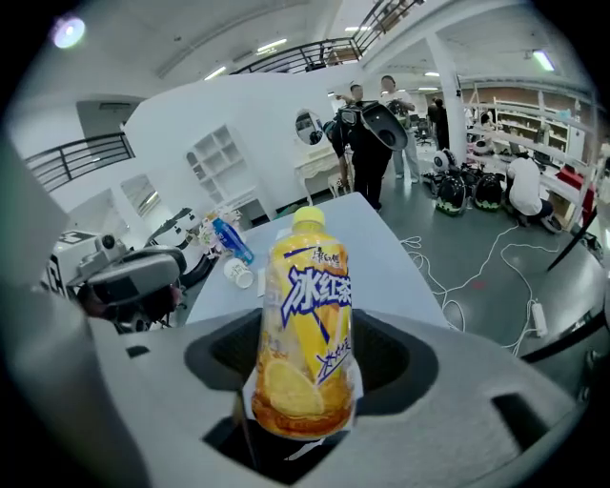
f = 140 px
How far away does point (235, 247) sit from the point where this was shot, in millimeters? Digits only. 449
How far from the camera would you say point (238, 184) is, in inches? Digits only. 94.8
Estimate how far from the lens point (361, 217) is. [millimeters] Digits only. 487
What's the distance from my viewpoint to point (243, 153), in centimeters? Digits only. 211.4
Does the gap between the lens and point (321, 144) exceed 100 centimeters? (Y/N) Y.
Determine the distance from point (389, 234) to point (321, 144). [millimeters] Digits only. 2539
